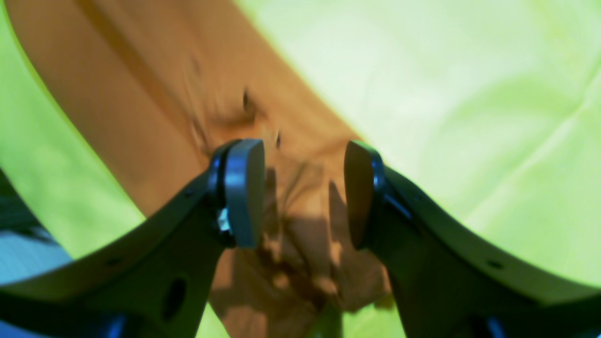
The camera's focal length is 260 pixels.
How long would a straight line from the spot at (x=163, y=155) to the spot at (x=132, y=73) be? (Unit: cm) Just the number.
6.7

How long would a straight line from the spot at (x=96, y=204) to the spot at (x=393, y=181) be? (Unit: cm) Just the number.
23.0

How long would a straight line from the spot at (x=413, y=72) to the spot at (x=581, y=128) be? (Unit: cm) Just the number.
17.6

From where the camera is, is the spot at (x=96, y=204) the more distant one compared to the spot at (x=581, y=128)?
No.

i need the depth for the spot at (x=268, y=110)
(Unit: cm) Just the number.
21.1

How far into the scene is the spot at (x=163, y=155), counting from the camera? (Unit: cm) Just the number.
20.6

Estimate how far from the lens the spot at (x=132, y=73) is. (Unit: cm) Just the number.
20.0

